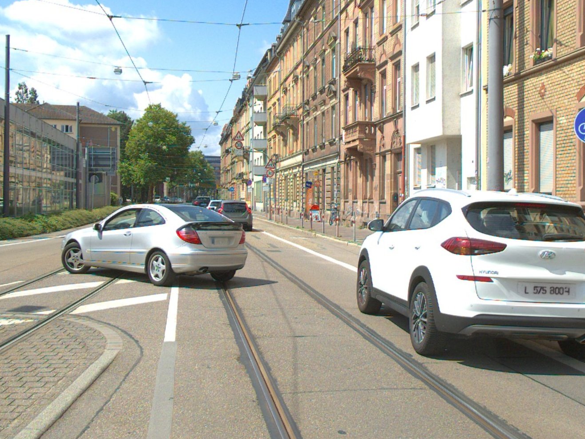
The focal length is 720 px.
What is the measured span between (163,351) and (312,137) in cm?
4337

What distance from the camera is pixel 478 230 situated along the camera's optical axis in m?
6.58

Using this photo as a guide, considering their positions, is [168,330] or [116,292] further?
[116,292]

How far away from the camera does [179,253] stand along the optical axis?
12245mm

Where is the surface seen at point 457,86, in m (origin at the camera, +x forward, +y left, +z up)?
(23.18, -5.32, 4.10)

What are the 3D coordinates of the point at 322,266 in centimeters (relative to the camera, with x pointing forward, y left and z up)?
(1664, -70, -104)

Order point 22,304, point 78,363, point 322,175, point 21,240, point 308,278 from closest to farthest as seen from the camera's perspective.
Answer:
1. point 78,363
2. point 22,304
3. point 308,278
4. point 21,240
5. point 322,175

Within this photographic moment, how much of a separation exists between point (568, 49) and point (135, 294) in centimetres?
1149

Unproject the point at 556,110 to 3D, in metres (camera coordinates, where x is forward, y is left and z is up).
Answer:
(17.30, -6.35, 2.50)

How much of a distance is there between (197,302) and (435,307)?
4772 mm

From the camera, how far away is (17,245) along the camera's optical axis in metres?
24.2

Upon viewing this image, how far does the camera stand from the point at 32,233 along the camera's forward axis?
30427mm

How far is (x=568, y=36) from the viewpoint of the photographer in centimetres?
1672

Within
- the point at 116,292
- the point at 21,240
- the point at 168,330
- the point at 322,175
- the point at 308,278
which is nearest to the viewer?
the point at 168,330

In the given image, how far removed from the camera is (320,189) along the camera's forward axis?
47147mm

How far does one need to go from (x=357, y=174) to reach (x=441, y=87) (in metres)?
15.3

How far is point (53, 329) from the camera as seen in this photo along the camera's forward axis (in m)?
8.35

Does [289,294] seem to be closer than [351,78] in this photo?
Yes

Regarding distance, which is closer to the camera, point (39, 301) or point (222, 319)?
point (222, 319)

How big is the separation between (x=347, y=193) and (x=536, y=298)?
34221 millimetres

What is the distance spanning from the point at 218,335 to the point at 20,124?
4425cm

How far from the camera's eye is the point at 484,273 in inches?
252

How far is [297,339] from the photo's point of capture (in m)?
7.93
